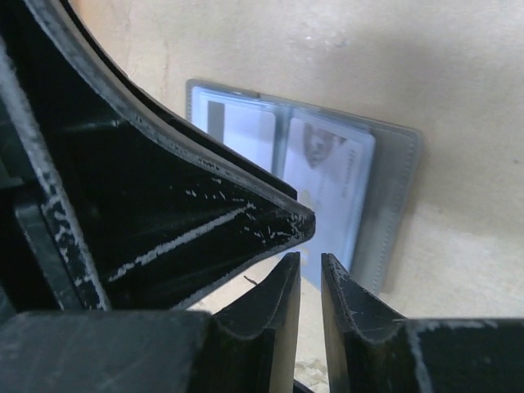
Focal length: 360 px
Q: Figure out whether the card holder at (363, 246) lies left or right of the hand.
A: Right.
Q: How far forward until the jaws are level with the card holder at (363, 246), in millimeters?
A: 42 millimeters.
